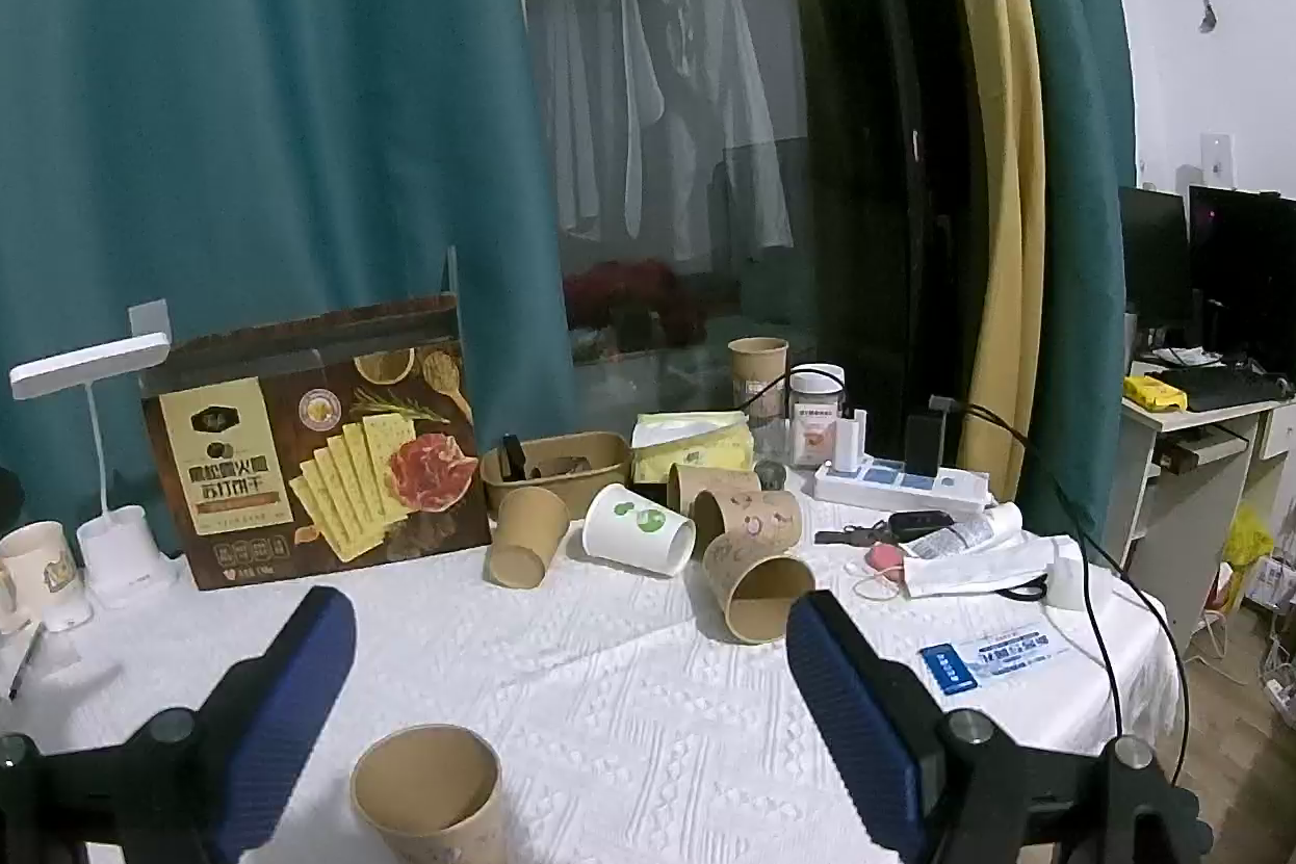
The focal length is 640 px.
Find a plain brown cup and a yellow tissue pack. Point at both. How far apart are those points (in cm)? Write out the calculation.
Plain brown cup: pixel (524, 538), depth ≈ 56.4 cm
Yellow tissue pack: pixel (689, 447), depth ≈ 64.6 cm
Offset in the image plane ≈ 18.0 cm
Depth offset = 64.6 - 56.4 = 8.2 cm
Straight-line distance = √(offset in the image plane² + depth offset²) = √(18.0² + 8.2²) = 19.8 cm
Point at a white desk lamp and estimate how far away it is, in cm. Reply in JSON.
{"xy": [126, 557], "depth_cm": 58.0}
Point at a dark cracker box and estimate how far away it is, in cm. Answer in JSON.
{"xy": [319, 442], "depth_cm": 58.5}
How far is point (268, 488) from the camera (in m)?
0.58
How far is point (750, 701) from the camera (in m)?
0.40
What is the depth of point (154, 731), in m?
0.07
